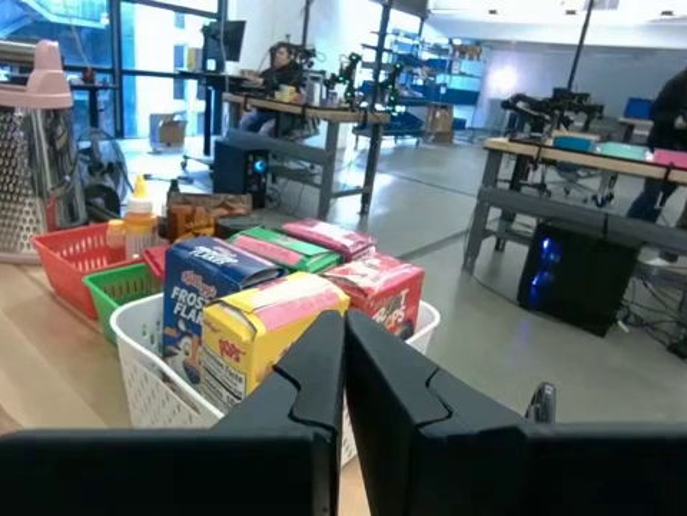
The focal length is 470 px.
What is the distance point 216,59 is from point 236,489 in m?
3.553

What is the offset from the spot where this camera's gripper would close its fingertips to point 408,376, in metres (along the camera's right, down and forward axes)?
(0.008, 0.000, -0.037)

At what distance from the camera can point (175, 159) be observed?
326.4cm

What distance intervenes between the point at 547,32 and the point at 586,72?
441 millimetres

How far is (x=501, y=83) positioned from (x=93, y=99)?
3166 mm

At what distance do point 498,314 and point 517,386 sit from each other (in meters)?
0.524

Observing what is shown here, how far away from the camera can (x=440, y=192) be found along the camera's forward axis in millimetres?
3816

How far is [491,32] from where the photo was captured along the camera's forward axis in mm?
3756

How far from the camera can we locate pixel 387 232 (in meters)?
2.637

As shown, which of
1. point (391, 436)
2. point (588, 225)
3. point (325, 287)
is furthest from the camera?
point (588, 225)

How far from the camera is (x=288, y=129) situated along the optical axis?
8.987ft

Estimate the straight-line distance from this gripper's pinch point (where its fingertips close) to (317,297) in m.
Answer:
0.137

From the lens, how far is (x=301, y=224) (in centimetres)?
35.4

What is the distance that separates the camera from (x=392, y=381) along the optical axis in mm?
71

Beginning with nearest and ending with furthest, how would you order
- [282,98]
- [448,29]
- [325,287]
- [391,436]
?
1. [391,436]
2. [325,287]
3. [282,98]
4. [448,29]

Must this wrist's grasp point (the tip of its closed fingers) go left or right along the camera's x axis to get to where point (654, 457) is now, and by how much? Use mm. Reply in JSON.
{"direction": "right", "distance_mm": 21}

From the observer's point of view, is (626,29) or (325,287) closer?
(325,287)

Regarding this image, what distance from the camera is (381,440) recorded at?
7.4 centimetres

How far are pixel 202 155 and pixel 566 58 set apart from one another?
2838mm

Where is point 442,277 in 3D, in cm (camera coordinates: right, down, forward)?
(48.2, 9.5, 231.6)

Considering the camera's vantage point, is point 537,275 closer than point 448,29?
Yes

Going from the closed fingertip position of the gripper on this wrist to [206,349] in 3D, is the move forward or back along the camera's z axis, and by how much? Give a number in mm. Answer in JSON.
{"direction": "forward", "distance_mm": 120}

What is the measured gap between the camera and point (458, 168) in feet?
13.301

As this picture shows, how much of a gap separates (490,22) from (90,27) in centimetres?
303.4

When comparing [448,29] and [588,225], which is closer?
[588,225]

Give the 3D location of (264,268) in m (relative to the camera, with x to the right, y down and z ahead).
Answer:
(-0.047, 0.006, 0.267)

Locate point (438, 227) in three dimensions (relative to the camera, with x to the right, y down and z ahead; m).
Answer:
(0.575, -0.189, 2.892)
